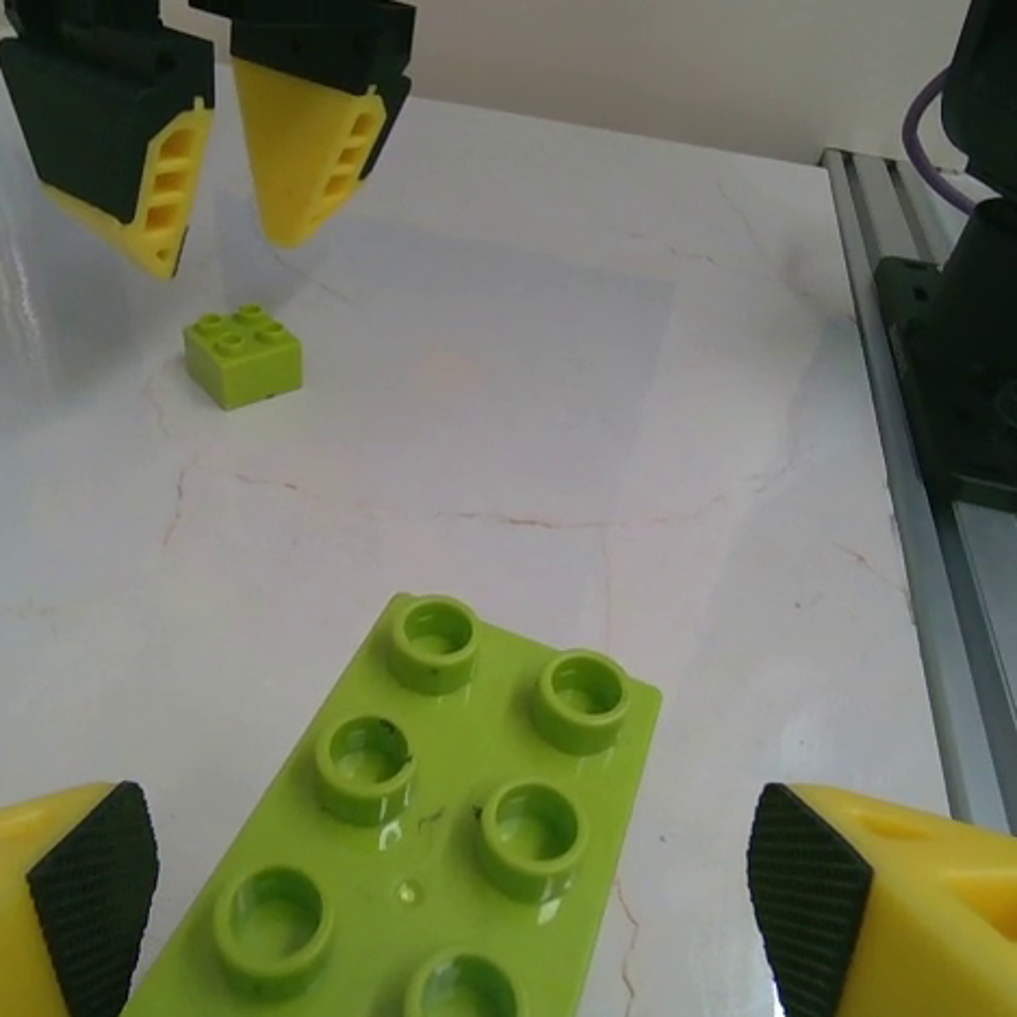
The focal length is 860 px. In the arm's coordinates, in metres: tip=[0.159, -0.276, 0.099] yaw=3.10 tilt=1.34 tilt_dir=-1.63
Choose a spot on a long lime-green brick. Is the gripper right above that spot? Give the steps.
Long lime-green brick: at (493, 753)
Going straight down, the gripper lands at: (453, 827)
Error right in the image ≈ 0.004 m
Error up in the image ≈ 0.001 m
Image right, in the arm's axes = (cos(yaw), sin(yaw)) = (cos(3.10), sin(3.10)) = (-0.999, 0.042)
Image up, in the arm's axes = (-sin(yaw), cos(yaw)) = (-0.042, -0.999)
Move = error right × image right + error up × image up = 0.004 × (-0.999, 0.042) + 0.001 × (-0.042, -0.999) = (-0.004, -0.001) m
Goal = tip + move = (0.159, -0.276) + (-0.004, -0.001) = (0.155, -0.277) m
Length of the move = √((-0.004)² + (-0.001)²) = 0.004 m
Lined up (within 0.02 m)? 0.004 < 0.02, so yes
